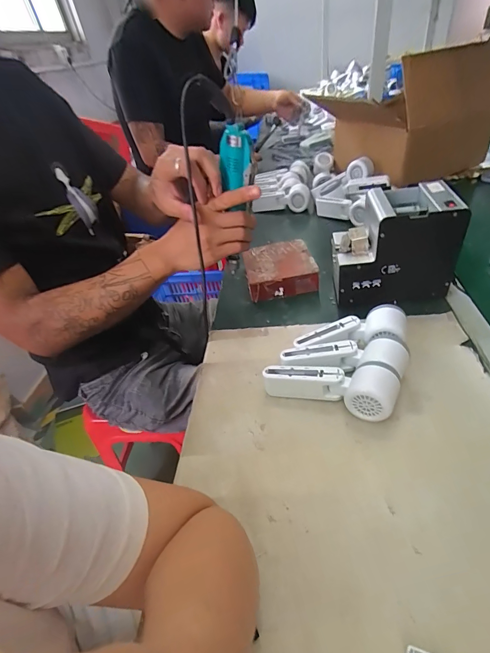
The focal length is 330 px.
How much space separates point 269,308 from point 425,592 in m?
0.483

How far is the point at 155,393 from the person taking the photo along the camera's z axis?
646mm

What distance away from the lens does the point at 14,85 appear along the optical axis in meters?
0.640

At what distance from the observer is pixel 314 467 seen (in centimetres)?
34.2

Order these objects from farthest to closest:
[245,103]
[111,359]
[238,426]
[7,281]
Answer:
[245,103], [111,359], [7,281], [238,426]

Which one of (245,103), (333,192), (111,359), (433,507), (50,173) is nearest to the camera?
(433,507)

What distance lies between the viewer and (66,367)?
69.1 centimetres

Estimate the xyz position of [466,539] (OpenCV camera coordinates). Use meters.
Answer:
(0.209, 0.201, 0.253)

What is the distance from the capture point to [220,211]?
0.527 metres

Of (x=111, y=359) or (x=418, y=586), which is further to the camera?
(x=111, y=359)

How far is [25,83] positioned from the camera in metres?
0.659

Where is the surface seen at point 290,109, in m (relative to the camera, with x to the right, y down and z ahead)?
(0.196, -0.796, 1.453)

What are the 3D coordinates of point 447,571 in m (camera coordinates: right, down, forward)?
(0.180, 0.217, 0.235)

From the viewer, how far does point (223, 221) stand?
0.529 meters

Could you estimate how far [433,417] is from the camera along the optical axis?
0.367m

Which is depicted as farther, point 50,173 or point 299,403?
point 50,173

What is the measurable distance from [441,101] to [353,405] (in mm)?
870

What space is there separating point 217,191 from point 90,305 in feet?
0.841

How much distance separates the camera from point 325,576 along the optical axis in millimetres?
248

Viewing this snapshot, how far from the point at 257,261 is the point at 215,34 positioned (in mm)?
1224

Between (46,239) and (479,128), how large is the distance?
3.478 ft

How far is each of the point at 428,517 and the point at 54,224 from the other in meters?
0.677
